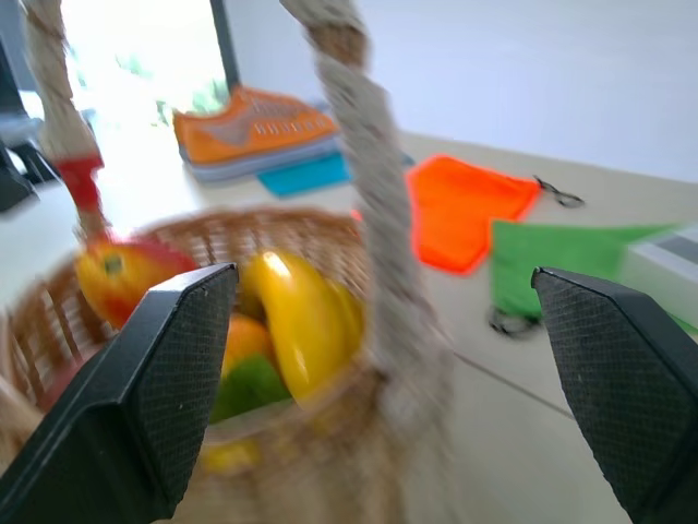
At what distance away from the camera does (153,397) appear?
0.201ft

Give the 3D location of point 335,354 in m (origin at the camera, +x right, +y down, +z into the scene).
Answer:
(-0.004, 0.043, 0.198)

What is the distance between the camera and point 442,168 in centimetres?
58.2

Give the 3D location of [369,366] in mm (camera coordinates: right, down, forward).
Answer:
(8, 32, 132)

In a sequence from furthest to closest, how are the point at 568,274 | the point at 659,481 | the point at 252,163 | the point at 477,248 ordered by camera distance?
1. the point at 252,163
2. the point at 477,248
3. the point at 568,274
4. the point at 659,481

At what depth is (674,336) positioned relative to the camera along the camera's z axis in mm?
64

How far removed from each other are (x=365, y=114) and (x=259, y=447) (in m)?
0.095

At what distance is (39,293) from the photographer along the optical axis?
21.4cm

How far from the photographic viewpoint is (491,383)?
0.264 m

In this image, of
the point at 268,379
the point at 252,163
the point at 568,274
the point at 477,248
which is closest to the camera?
the point at 568,274

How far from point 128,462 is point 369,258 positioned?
7.8cm

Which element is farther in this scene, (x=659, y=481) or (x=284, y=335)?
(x=284, y=335)

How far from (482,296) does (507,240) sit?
0.098 m

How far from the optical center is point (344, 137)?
11.4 cm

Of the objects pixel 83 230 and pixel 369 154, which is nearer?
pixel 369 154

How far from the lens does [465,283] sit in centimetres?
36.3

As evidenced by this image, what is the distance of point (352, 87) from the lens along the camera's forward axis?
108 mm

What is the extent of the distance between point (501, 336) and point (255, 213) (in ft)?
0.614

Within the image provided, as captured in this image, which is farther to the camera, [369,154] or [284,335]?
[284,335]

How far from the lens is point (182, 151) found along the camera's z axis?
656 millimetres

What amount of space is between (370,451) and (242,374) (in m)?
0.078

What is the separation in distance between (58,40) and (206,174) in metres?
0.447

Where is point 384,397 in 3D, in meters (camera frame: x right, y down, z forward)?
(0.013, 0.043, 0.136)
